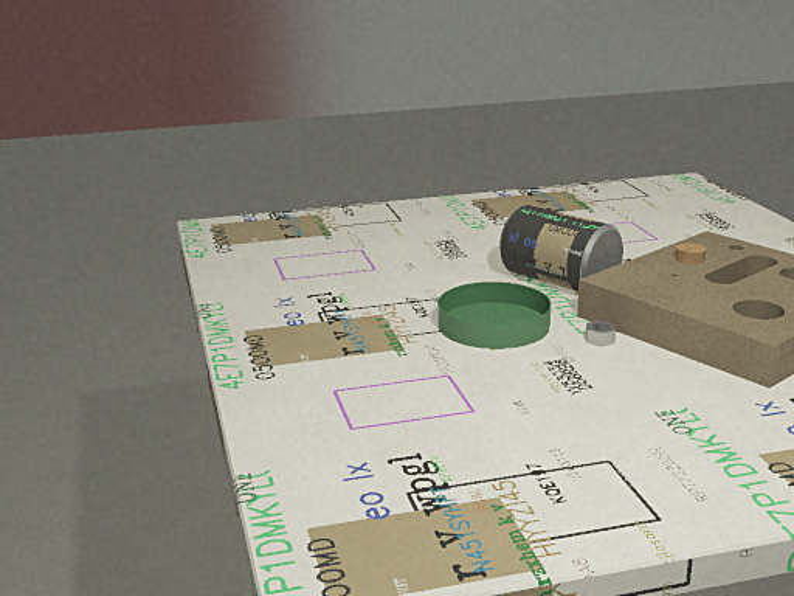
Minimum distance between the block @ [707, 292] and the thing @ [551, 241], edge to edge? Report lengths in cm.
Around 1.5cm.
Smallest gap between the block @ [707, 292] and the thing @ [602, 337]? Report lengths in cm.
Around 1.2cm.
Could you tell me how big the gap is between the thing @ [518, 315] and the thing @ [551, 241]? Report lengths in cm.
Around 4.3cm.
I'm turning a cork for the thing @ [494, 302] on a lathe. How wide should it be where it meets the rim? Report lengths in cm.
Around 10.6cm.
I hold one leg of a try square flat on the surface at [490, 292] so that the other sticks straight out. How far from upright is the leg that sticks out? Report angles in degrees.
Around 89°.
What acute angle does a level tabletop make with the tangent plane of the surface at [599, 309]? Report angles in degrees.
Around 90°.
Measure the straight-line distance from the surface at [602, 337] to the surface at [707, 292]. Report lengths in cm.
Around 11.0cm.
